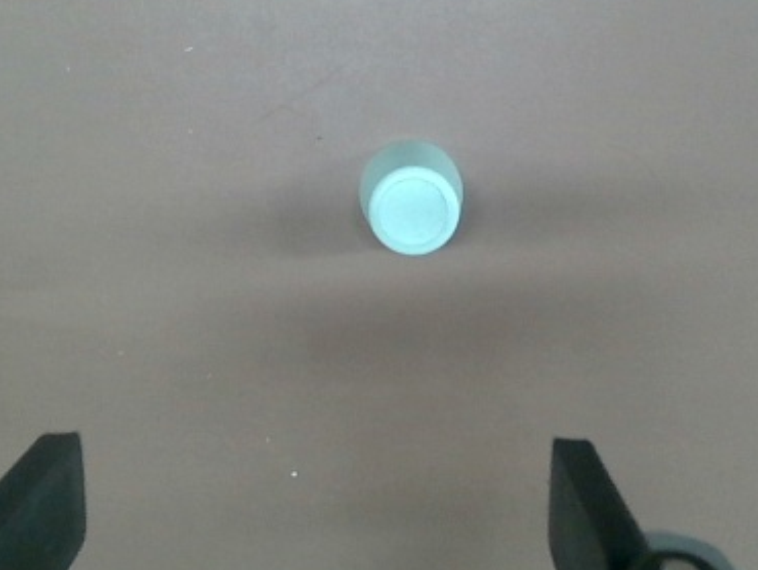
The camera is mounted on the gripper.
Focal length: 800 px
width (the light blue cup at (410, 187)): 0.064 m
